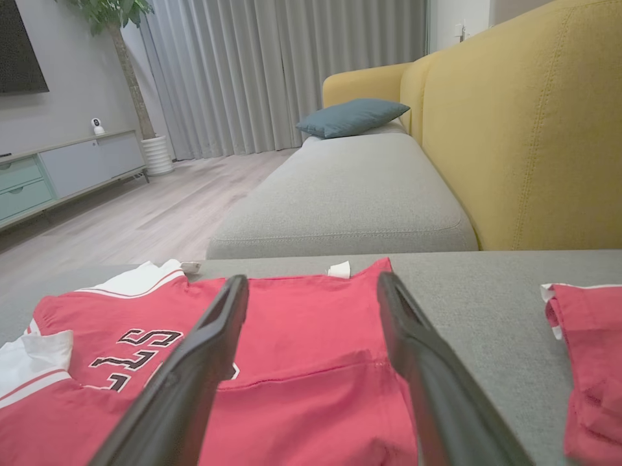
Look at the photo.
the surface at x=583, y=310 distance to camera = 214mm
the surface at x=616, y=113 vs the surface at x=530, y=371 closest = the surface at x=530, y=371
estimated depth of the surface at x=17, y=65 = 2195mm
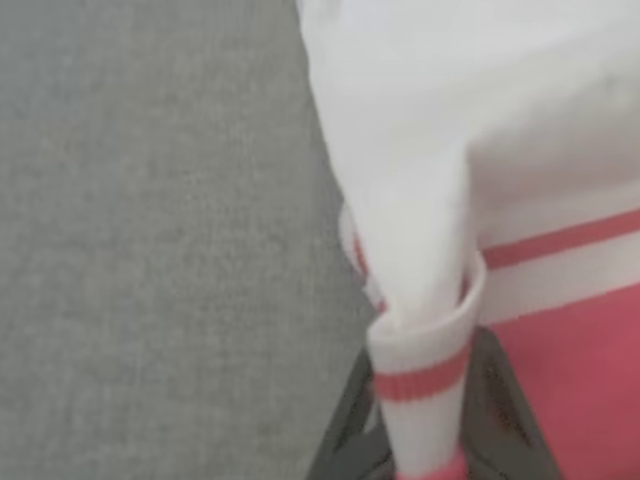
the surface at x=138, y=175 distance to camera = 154mm
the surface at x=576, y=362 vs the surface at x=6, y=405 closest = the surface at x=576, y=362
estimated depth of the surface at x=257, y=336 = 128mm
